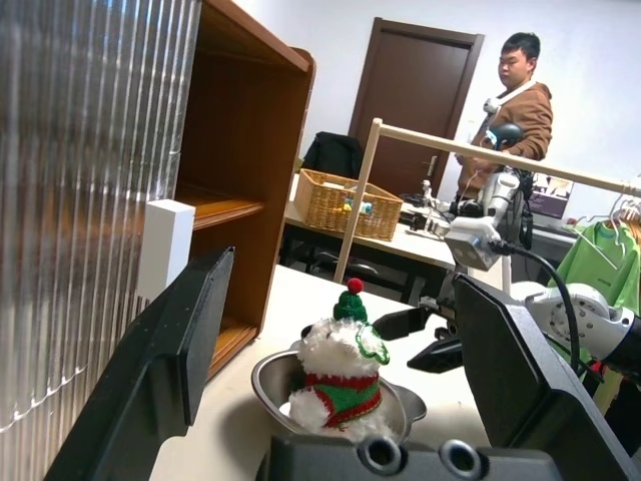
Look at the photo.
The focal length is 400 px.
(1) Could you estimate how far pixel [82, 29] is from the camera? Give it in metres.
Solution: 0.155
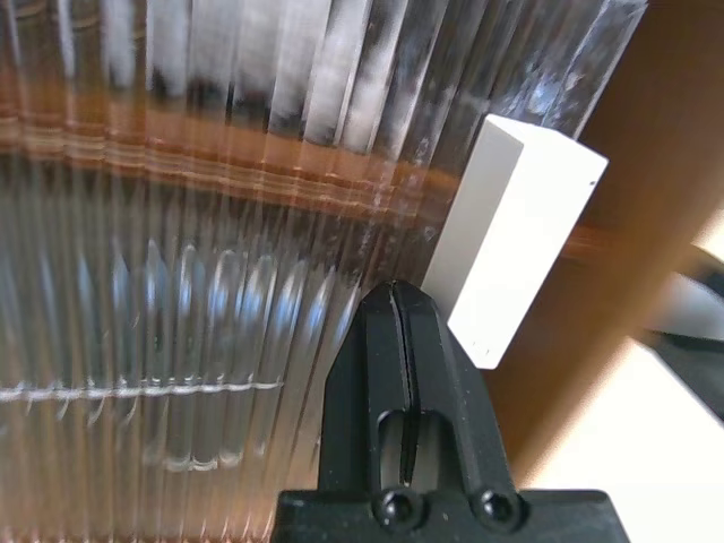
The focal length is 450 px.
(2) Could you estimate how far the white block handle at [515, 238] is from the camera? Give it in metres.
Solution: 0.084
